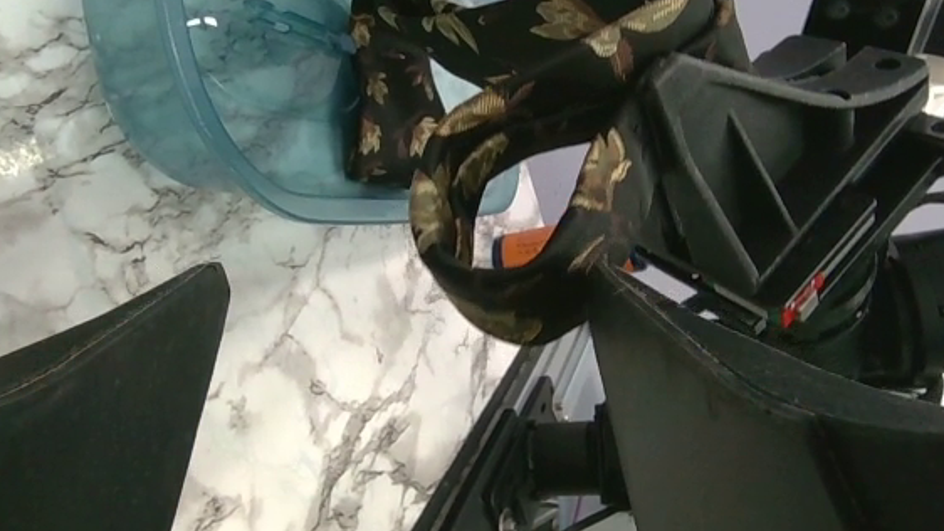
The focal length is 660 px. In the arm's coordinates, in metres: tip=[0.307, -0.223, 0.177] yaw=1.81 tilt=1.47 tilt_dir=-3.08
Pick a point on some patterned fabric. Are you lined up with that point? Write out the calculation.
Patterned fabric: at (556, 56)
Spot straight below the gripper: (401, 277)
Gap right in the image ≈ 0.004 m
Gap up in the image ≈ 0.050 m
Image right, in the arm's axes = (cos(yaw), sin(yaw)) = (cos(1.81), sin(1.81)) = (-0.237, 0.972)
Image up, in the arm's axes = (-sin(yaw), cos(yaw)) = (-0.972, -0.237)
Move = gap right × image right + gap up × image up = 0.004 × (-0.237, 0.972) + 0.050 × (-0.972, -0.237) = (-0.050, -0.008) m
Goal = tip + move = (0.307, -0.223) + (-0.050, -0.008) = (0.257, -0.231) m
Length of the move = √((-0.050)² + (-0.008)²) = 0.051 m
Lined up (within 0.02 m)? 0.051 ≥ 0.02, so no
